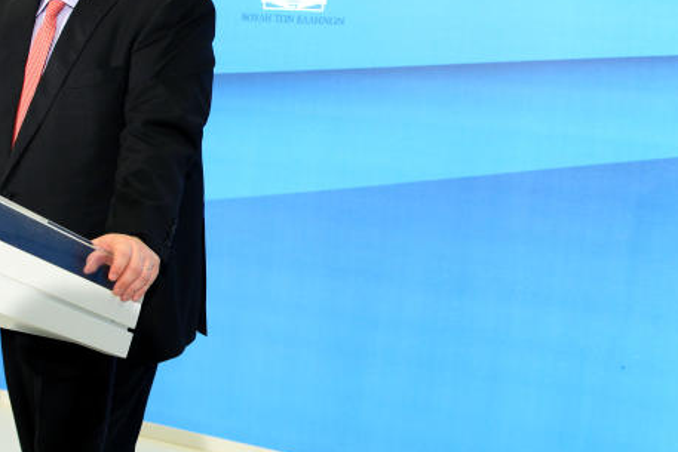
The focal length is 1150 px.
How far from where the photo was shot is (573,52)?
10.3ft

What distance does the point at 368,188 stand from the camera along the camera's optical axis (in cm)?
343

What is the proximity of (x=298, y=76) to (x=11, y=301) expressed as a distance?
2.47 metres

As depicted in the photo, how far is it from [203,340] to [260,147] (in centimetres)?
65

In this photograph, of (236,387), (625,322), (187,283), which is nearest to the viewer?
(187,283)

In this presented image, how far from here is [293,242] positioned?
356cm

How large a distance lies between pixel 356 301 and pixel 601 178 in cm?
82

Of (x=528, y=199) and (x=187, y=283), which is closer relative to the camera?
(x=187, y=283)

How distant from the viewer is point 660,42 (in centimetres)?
302

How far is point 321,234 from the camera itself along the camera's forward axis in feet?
11.5

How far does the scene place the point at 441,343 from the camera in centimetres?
332

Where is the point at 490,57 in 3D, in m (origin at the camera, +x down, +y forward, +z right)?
(-0.47, 3.25, 0.43)

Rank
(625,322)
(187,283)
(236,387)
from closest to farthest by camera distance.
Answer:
(187,283) < (625,322) < (236,387)

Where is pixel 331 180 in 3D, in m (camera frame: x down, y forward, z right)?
(-0.14, 3.49, -0.02)

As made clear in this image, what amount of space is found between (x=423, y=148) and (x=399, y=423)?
807 millimetres

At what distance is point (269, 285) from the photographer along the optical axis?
360 cm

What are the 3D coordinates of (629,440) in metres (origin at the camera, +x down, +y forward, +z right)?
(0.58, 3.06, 0.79)

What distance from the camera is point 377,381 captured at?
341 centimetres

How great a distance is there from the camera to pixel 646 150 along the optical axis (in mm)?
3041

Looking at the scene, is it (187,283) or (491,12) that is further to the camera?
(491,12)

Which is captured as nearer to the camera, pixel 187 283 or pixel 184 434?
pixel 187 283

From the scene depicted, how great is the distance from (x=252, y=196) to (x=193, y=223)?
5.76 ft

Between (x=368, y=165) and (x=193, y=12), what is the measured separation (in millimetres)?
1658
